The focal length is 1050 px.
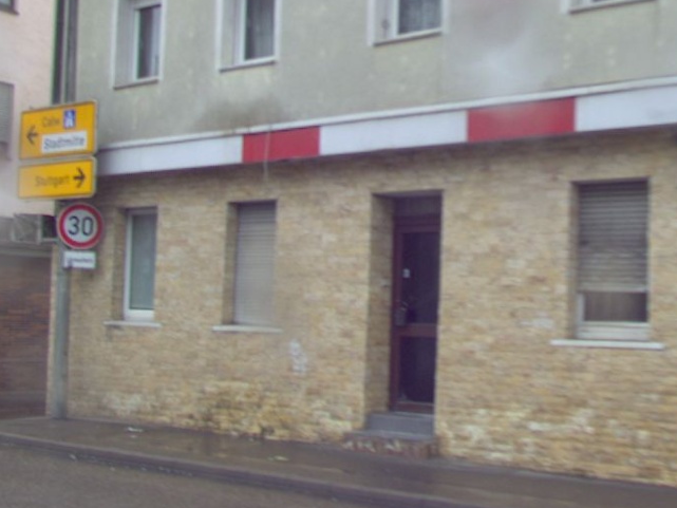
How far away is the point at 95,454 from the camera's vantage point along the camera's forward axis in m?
13.9

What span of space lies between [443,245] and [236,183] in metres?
2.92

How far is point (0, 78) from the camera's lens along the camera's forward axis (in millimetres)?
20304

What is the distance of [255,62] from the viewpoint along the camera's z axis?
12.8 m

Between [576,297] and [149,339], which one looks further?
[149,339]

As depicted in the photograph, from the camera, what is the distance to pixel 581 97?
9.55 meters

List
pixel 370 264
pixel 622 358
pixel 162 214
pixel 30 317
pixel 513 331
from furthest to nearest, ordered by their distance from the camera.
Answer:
pixel 30 317 → pixel 162 214 → pixel 370 264 → pixel 513 331 → pixel 622 358

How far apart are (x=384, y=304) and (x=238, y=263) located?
2251 mm

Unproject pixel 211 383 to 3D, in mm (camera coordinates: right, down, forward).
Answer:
(-1512, 1525, 12757)

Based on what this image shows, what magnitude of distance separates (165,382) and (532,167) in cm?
562

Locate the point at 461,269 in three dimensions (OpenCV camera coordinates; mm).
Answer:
(1251, 153, 10614)

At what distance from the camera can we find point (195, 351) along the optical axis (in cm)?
1299

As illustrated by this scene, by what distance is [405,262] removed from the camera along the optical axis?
38.3ft

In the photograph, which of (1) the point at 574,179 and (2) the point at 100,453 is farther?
(2) the point at 100,453

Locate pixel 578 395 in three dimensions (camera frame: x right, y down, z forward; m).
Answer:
(2.24, 1.28, 9.68)

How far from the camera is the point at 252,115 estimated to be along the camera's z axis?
12.5m

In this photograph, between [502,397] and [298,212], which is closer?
[502,397]

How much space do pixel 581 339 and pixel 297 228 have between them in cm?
366

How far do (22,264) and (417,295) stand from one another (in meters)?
11.9

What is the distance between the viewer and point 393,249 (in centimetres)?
1173

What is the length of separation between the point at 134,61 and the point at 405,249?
5013 millimetres

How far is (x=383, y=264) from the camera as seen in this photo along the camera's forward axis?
11.6 m

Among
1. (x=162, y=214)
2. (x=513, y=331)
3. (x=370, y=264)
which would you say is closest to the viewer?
(x=513, y=331)
